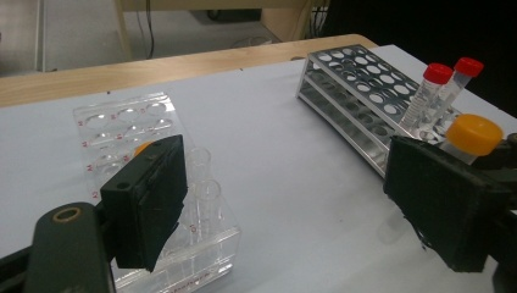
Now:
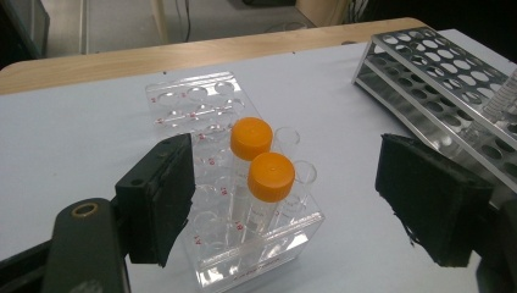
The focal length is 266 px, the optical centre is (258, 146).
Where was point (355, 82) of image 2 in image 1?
[298, 96]
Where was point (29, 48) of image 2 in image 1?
out of view
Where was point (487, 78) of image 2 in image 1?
[407, 91]
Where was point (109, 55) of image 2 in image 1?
[51, 76]
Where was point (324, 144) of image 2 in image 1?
[266, 158]
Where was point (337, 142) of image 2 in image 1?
[278, 155]
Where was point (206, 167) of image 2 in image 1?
hidden
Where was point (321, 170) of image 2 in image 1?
[261, 183]
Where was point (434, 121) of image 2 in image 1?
[365, 132]
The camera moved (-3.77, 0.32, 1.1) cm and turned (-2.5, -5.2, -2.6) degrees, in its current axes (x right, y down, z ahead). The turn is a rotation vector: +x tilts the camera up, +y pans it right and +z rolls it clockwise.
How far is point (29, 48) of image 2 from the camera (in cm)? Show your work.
Same point in image 1: out of view, so can't triangulate
Depth by eye ≈ 113.5 cm
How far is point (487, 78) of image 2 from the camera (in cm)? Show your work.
Same point in image 1: (407, 91)
Lens distortion: small
Corrected for the turn = (407, 91) rotated by (2.5, 5.2, 2.6) degrees = (445, 83)
Shift in x = 445 - 487 = -42 px
Pixels from centre = 445 - 258 = 187 px
Depth = (focal length × move right - pixels from centre × move ahead) / shift = (266 × (-3.77) - 187 × 1.1) / (-42) = (-1002.82 - 205.7) / (-42) = -1208.52 / (-42) = 28.8 cm
